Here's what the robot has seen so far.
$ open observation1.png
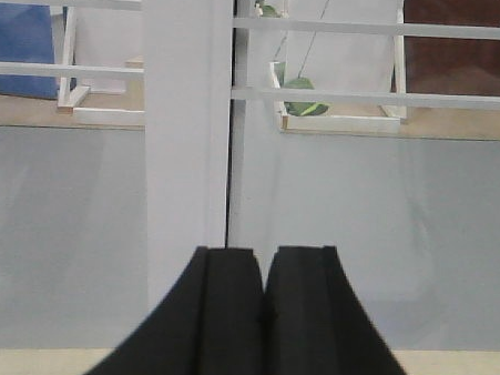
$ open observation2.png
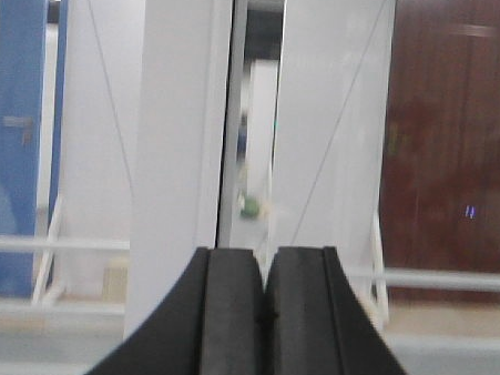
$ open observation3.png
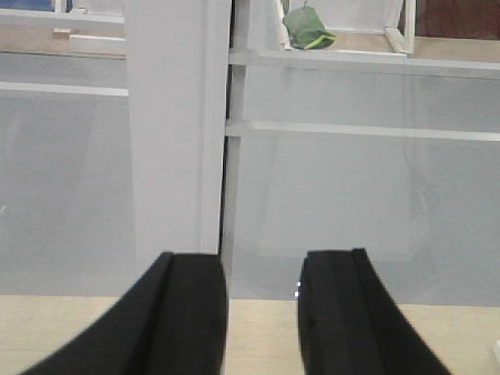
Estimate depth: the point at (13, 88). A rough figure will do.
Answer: 19 inches.
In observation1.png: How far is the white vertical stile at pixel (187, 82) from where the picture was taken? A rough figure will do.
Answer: 18 inches.
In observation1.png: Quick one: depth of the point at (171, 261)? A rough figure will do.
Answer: 21 inches.
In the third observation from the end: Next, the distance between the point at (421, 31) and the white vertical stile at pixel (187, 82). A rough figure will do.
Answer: 8 inches.
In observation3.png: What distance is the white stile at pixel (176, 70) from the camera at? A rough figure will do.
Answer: 16 inches.
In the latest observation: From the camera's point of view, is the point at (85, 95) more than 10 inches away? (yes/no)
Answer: Yes.
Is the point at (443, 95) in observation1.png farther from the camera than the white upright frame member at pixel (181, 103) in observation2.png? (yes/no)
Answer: Yes.
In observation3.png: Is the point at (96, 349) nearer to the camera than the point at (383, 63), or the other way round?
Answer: The point at (96, 349).
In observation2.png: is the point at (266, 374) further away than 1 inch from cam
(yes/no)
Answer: Yes.
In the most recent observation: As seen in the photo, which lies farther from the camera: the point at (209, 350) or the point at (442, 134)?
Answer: The point at (442, 134).
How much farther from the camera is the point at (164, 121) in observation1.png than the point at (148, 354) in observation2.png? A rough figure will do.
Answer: 16 inches.
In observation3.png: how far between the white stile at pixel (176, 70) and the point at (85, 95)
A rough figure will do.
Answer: 5 inches.
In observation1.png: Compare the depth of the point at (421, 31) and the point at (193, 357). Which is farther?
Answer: The point at (421, 31).
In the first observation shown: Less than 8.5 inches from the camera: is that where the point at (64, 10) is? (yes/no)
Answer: No.
